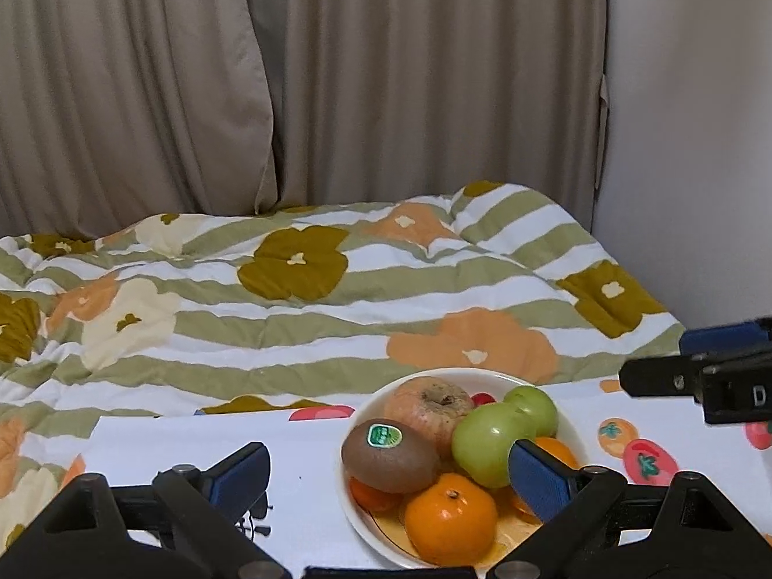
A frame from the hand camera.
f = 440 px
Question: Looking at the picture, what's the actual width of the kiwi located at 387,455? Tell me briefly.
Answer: 46 mm, roughly.

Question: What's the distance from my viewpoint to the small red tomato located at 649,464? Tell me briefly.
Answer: That's 334 mm.

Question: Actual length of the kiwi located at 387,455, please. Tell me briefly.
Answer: My estimate is 64 mm.

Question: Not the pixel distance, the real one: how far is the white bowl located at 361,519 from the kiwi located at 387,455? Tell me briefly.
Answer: About 54 mm, straight-line.

